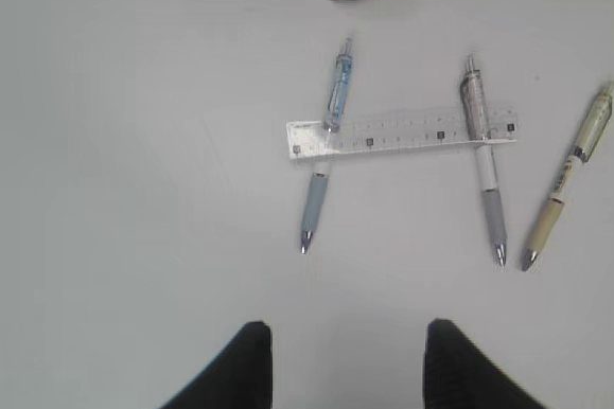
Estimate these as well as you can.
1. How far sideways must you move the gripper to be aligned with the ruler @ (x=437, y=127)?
Right: 0.064 metres
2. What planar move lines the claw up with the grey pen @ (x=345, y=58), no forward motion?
Left: 0.001 metres, then up: 0.049 metres
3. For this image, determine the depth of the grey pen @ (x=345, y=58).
0.355 metres
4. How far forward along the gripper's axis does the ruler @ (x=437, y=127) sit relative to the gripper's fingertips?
0.263 metres
